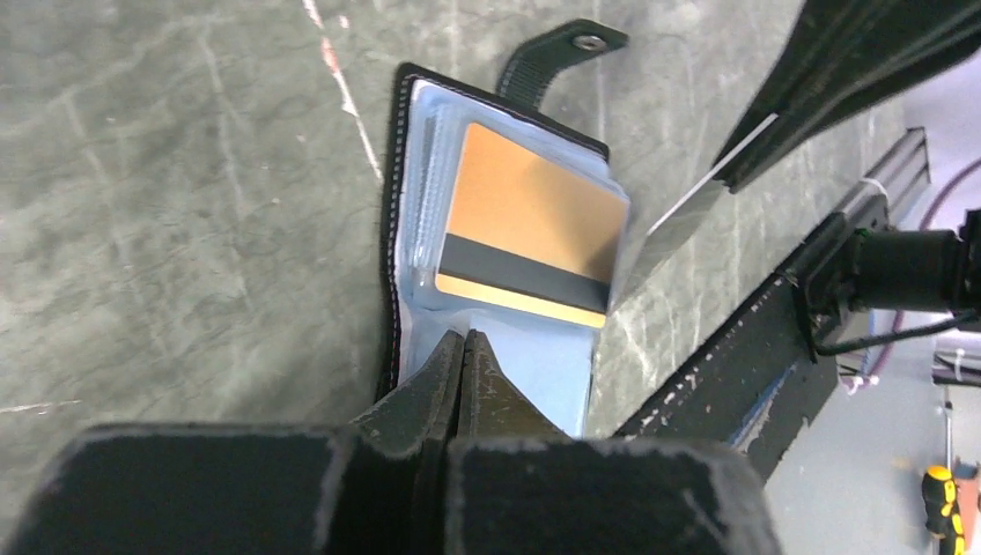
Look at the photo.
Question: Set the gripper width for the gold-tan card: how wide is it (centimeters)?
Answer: 5.4

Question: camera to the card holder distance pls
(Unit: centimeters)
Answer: 16.7

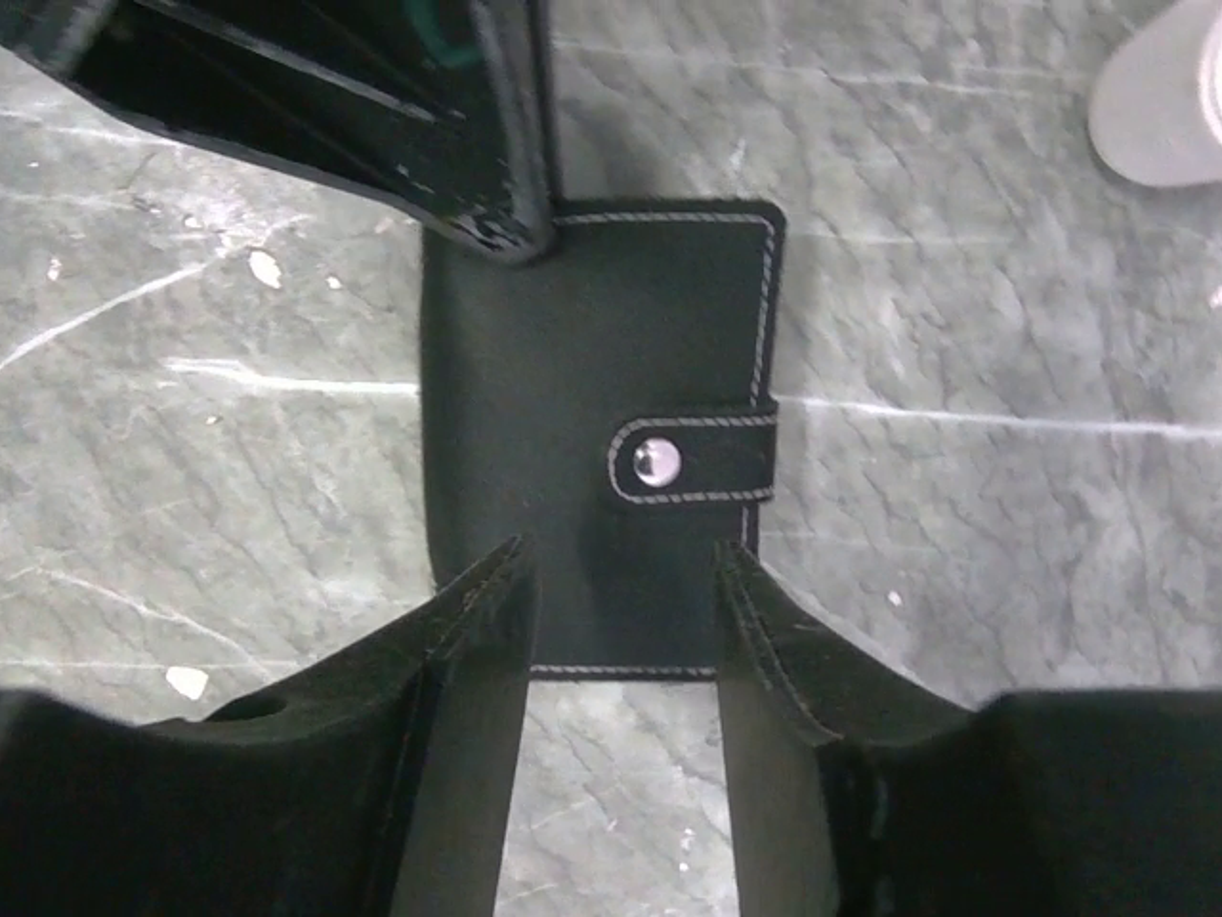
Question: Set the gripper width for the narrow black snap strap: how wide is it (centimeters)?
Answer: 2.0

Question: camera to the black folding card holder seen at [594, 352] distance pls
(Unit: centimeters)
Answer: 17.0

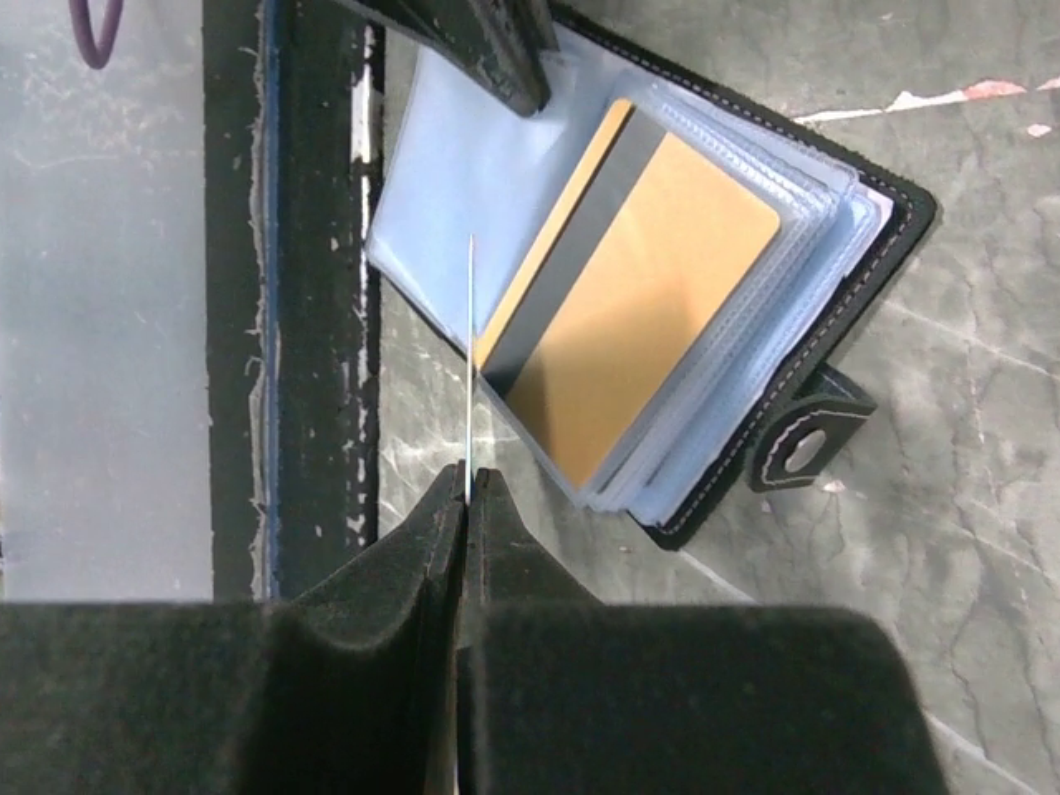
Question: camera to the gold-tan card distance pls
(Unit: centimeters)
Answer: 16.9

